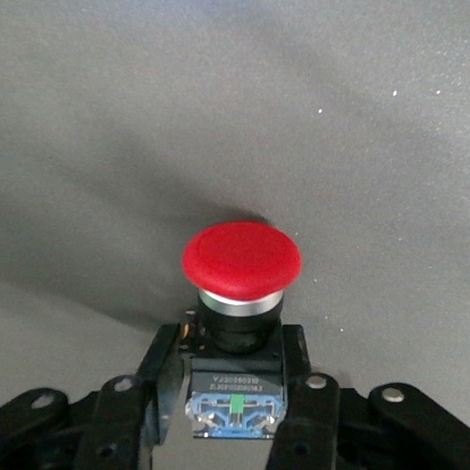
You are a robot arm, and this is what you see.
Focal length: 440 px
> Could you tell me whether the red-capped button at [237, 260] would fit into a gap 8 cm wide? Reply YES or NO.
YES.
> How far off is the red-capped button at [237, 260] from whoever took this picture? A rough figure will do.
14 cm.
